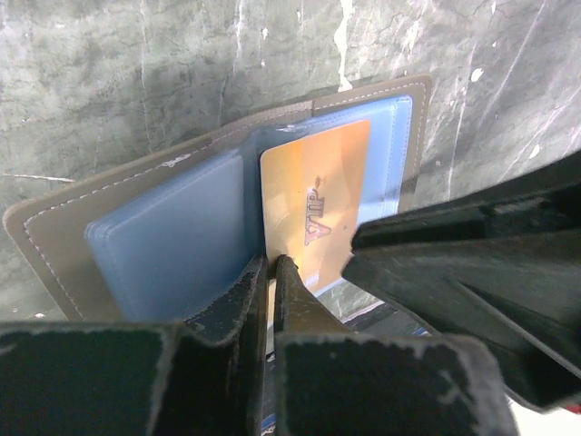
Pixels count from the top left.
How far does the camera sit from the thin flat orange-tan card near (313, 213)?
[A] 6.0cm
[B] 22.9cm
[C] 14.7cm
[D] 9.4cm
C

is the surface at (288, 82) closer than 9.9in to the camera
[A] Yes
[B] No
A

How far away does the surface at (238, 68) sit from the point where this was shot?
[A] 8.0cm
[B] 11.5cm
B

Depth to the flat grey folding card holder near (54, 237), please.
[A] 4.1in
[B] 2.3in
A

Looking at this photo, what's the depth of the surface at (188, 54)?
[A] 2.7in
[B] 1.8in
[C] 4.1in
C

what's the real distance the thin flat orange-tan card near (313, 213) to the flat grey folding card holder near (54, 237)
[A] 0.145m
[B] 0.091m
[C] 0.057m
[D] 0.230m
B

